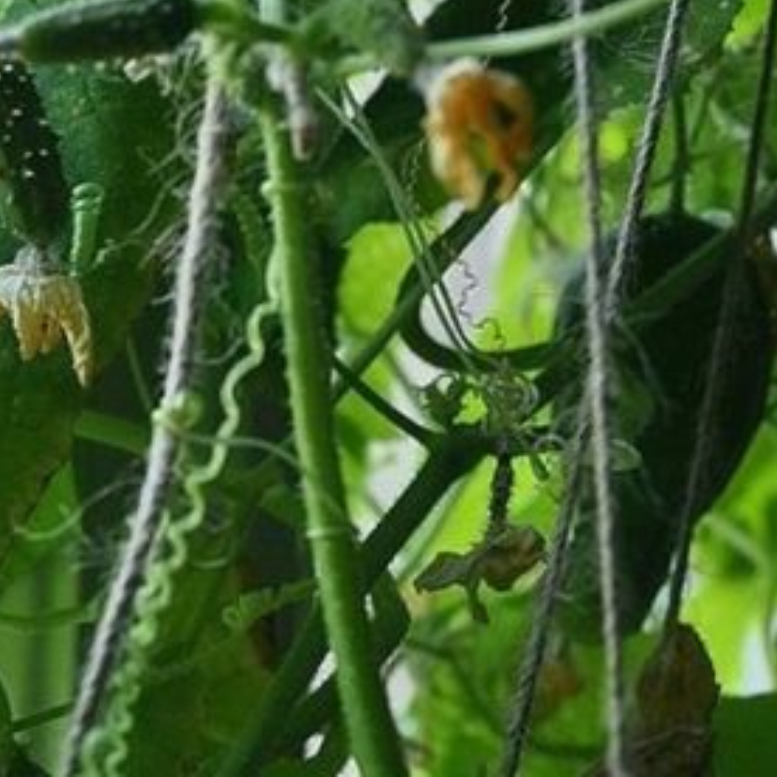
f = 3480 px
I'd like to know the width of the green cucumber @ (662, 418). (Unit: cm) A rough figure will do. 4
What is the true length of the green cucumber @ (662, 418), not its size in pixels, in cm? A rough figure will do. 9
